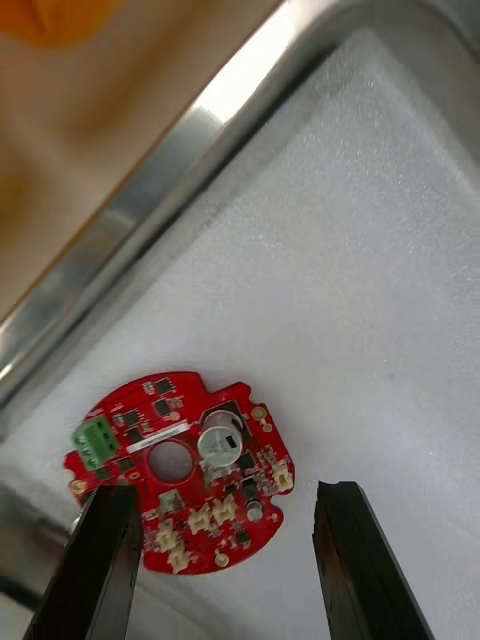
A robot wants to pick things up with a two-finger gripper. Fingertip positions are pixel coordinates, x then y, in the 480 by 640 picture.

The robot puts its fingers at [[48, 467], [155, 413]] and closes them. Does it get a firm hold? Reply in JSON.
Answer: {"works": true}

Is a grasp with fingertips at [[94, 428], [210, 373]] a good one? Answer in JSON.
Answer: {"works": false, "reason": "finger_hits_object"}

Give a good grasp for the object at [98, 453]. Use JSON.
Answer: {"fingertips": [[65, 454], [134, 423]]}

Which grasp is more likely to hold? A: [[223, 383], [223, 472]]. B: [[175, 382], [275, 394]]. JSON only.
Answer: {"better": "A", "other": "slips"}

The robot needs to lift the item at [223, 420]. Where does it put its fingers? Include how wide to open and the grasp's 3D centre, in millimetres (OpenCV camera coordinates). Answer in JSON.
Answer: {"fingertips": [[172, 423], [269, 434]], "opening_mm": 38, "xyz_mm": [-4, 46, 152]}

